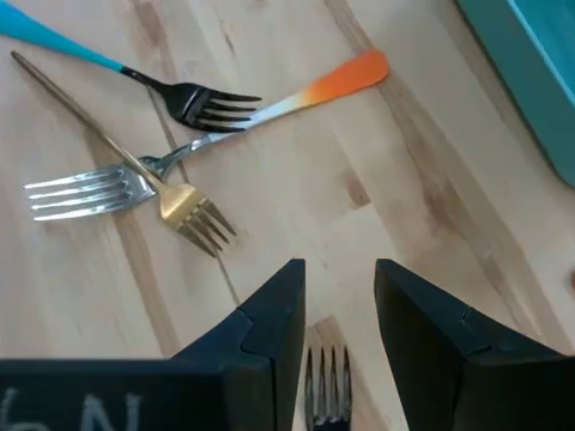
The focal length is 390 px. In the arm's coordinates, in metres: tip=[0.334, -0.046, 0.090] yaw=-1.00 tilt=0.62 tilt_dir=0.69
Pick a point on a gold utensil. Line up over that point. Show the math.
Gold utensil: pixel (189, 213)
Where the gripper would land: (347, 296)
Error right in the picture ≈ -0.085 m
Error up in the picture ≈ 0.044 m
Picture right, in the arm's axes = (cos(yaw), sin(yaw)) = (cos(-1.00), sin(-1.00)) = (0.540, -0.841)
Picture up, in the arm's axes = (-sin(yaw), cos(yaw)) = (0.841, 0.540)
Move = error right · picture right + error up · picture up = -0.085 · (0.540, -0.841) + 0.044 · (0.841, 0.540) = (-0.009, 0.095) m
Goal = tip + move = (0.334, -0.046) + (-0.009, 0.095) = (0.325, 0.049) m
Distance to move = √((-0.009)² + 0.095²) = 0.095 m
Lined up already (within 0.02 m)? 0.095 ≥ 0.02, so no
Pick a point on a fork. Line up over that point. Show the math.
Fork: pixel (198, 108)
Where the gripper would land: (347, 296)
Error right in the picture ≈ -0.083 m
Error up in the picture ≈ 0.104 m
Picture right, in the arm's axes = (cos(yaw), sin(yaw)) = (cos(-1.00), sin(-1.00)) = (0.540, -0.841)
Picture up, in the arm's axes = (-sin(yaw), cos(yaw)) = (0.841, 0.540)
Move = error right · picture right + error up · picture up = -0.083 · (0.540, -0.841) + 0.104 · (0.841, 0.540) = (0.043, 0.126) m
Goal = tip + move = (0.334, -0.046) + (0.043, 0.126) = (0.377, 0.080) m
Distance to move = √(0.043² + 0.126²) = 0.133 m
Lined up already (within 0.02 m)? 0.133 ≥ 0.02, so no
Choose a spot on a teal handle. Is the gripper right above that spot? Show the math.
Teal handle: pixel (30, 29)
Where the gripper would land: (347, 296)
Error right in the picture ≈ -0.192 m
Error up in the picture ≈ 0.160 m
Picture right, in the arm's axes = (cos(yaw), sin(yaw)) = (cos(-1.00), sin(-1.00)) = (0.540, -0.841)
Picture up, in the arm's axes = (-sin(yaw), cos(yaw)) = (0.841, 0.540)
Move = error right · picture right + error up · picture up = -0.192 · (0.540, -0.841) + 0.160 · (0.841, 0.540) = (0.031, 0.248) m
Goal = tip + move = (0.334, -0.046) + (0.031, 0.248) = (0.365, 0.202) m
Distance to move = √(0.031² + 0.248²) = 0.250 m
Lined up (within 0.02 m)? 0.250 ≥ 0.02, so no
